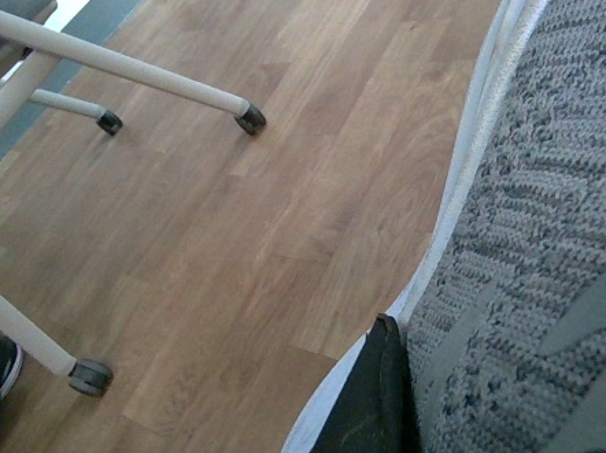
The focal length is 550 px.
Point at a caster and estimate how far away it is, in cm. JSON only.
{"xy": [92, 378], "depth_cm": 77.8}
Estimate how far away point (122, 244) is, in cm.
100.3
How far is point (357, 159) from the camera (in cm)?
82.2
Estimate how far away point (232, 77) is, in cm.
114.2
